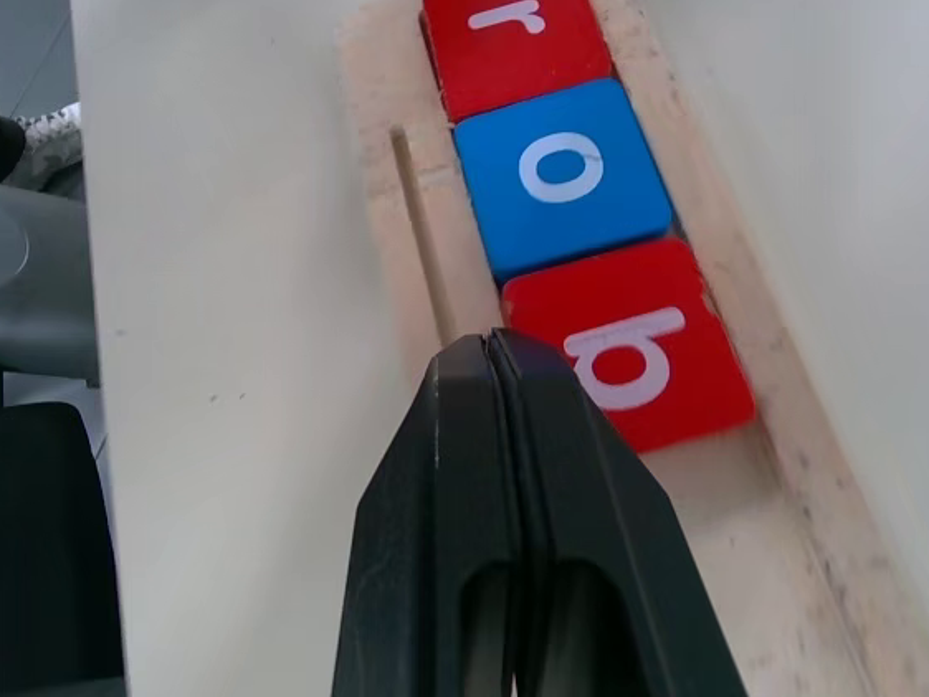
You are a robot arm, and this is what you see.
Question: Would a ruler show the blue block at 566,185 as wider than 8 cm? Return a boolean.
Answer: False

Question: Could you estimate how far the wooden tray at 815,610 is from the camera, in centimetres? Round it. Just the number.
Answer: 10

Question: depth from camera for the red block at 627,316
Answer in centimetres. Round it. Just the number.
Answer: 11

